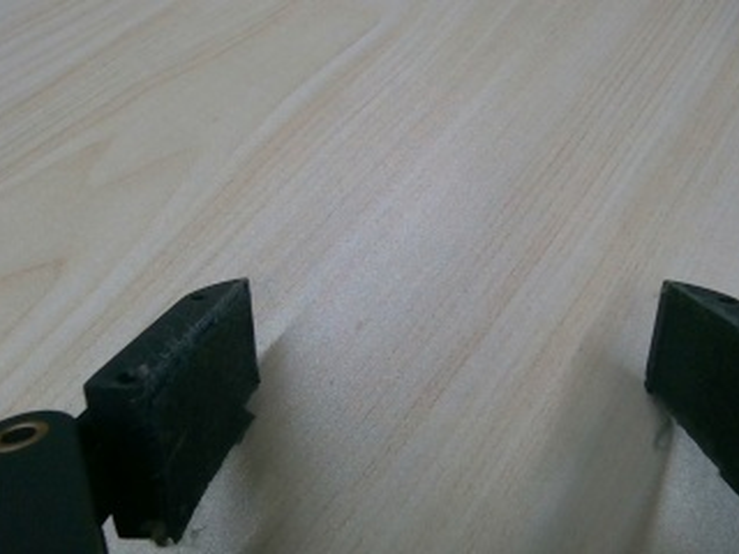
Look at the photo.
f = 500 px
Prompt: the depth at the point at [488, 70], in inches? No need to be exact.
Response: 6 inches

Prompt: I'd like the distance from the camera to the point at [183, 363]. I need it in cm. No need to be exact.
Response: 7 centimeters

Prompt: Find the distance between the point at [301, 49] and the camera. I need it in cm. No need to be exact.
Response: 15 centimeters

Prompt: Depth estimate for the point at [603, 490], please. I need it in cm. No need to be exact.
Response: 9 centimeters

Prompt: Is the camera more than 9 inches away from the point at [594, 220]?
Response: no

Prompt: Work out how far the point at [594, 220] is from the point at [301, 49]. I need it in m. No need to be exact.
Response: 0.10 meters

